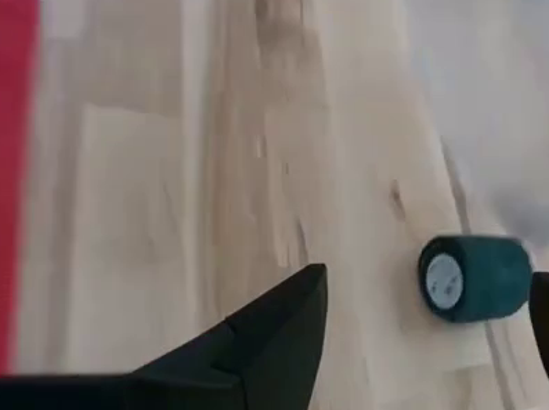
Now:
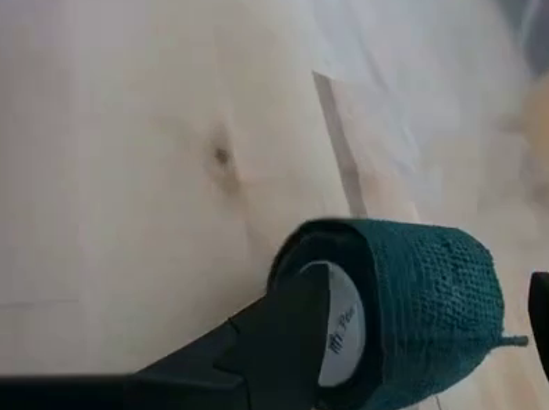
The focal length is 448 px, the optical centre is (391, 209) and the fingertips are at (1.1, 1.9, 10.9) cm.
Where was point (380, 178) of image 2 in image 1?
[476, 203]
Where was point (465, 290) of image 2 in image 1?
[513, 271]
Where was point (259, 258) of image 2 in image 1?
[414, 248]
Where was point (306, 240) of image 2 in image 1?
[438, 245]
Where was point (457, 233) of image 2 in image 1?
[511, 244]
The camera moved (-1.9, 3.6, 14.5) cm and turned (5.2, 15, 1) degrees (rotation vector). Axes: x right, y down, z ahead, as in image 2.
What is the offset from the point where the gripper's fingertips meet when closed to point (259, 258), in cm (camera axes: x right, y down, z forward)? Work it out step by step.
Same point in image 1: (414, 248)
Lens distortion: small
With the camera's turn undone = (414, 248) rotated by (-5.2, -15, -1) degrees = (296, 292)
Shift in x = 296 - 259 = 37 px
Pixels from centre = 296 - 391 = -95 px
Depth = (focal length * move right - pixels from centre * move ahead) / shift = (448 * (-1.9) - (-95) * 14.5) / 37 = (-851.2 - (-1377.5)) / 37 = 526.3 / 37 = 14.2 cm
Right of the camera = (x - centre x) * depth / focal length = (259 - 391) * 14.2 / 448 = -4.2 cm
Down from the camera = (y - centre y) * depth / focal length = (258 - 209) * 14.2 / 448 = 1.6 cm
From the fingertips = (right, down, depth) - fingertips = (-4.2, 1.6, 14.2) - (1.1, 1.9, 10.9) = (-5.3, -0.3, 3.3) cm
Would the fingertips close on that exact spot? no
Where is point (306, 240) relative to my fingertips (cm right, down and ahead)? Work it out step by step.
Same point in image 1: (438, 245)
Lens distortion: small
With the camera's turn undone = (438, 245) rotated by (-5.2, -15, -1) degrees = (321, 287)
Shift in y = 287 - 240 = 47 px
Pixels from centre = 287 - 209 = 78 px
Depth = (focal length * move down - pixels from centre * move ahead) / shift = (448 * 3.6 - 78 * 14.5) / 47 = (1612.8 - 1131) / 47 = 481.8 / 47 = 10.3 cm
Right of the camera = (x - centre x) * depth / focal length = (306 - 391) * 10.3 / 448 = -2.0 cm
Down from the camera = (y - centre y) * depth / focal length = (240 - 209) * 10.3 / 448 = 0.7 cm
From the fingertips = (right, down, depth) - fingertips = (-2.0, 0.7, 10.3) - (1.1, 1.9, 10.9) = (-3.1, -1.2, -0.6) cm
Would the fingertips close on that exact spot? maybe
